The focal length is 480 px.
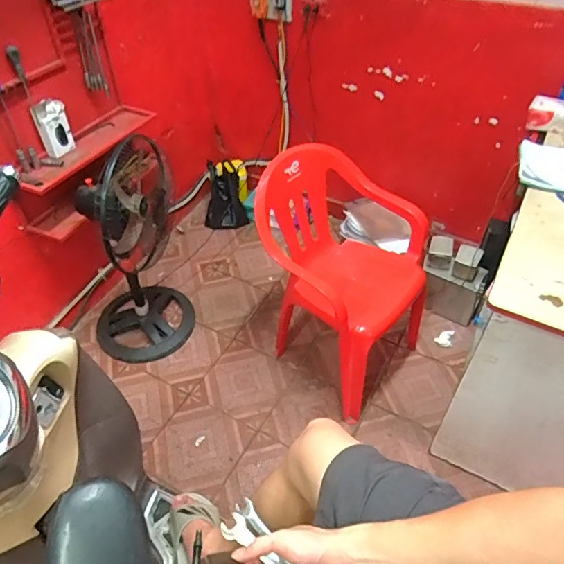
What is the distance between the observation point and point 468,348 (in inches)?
74.83

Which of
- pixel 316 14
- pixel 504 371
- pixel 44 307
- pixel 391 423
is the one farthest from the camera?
pixel 316 14

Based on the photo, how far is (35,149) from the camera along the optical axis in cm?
165.3

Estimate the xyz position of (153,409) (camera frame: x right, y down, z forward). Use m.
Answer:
(-0.470, 0.465, 1.742)

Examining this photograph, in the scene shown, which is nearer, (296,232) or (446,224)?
(296,232)

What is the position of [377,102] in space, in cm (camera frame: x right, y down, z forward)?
(44.0, -82.1, 218.1)

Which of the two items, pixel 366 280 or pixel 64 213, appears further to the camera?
pixel 64 213

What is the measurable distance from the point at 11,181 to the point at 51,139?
3.972 ft

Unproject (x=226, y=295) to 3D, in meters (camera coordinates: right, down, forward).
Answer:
(-0.254, 0.061, 2.163)

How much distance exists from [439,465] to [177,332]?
3.672 ft

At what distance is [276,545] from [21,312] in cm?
160.5

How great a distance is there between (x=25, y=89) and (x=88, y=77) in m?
0.296

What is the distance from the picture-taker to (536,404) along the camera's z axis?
121.4 centimetres

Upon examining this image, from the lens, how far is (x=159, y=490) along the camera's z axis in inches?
44.16

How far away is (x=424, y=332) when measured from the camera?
191.9 centimetres

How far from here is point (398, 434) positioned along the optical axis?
1.639 m

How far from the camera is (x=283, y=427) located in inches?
65.37

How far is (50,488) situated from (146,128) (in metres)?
2.280

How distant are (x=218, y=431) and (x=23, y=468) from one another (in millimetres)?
1142

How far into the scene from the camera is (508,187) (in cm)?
159.3

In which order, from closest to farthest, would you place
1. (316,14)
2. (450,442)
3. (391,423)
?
1. (450,442)
2. (391,423)
3. (316,14)

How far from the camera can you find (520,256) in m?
1.114
